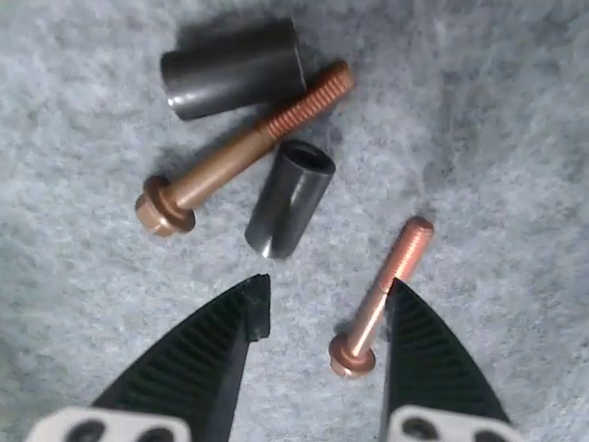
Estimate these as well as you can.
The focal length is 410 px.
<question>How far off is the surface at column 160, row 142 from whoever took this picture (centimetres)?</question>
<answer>12.8</answer>
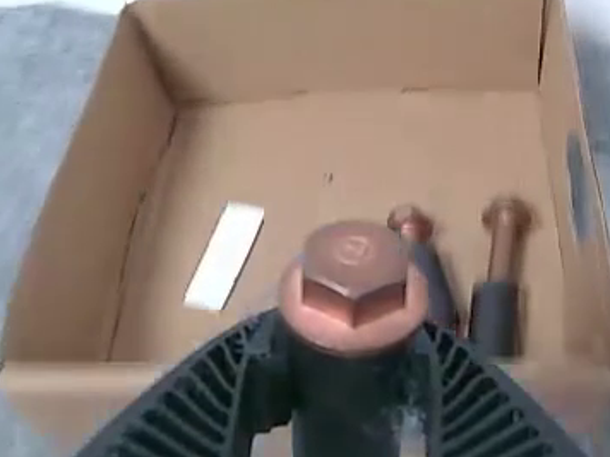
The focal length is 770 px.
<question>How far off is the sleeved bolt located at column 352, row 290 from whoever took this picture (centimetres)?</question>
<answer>11.0</answer>
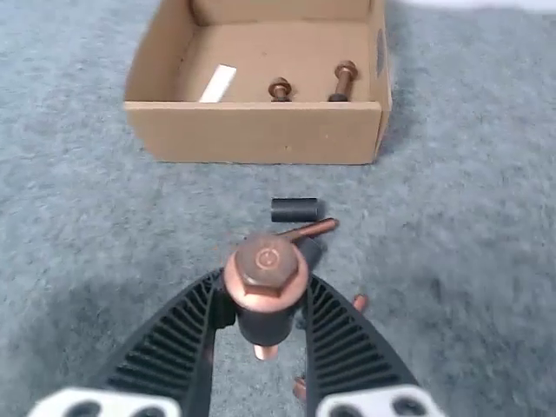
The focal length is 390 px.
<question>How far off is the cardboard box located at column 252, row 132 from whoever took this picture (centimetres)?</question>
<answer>29.2</answer>
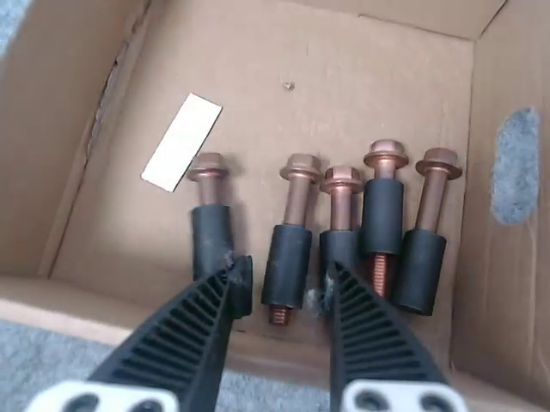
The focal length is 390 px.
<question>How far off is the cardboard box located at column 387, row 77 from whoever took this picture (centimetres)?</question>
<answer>20.7</answer>
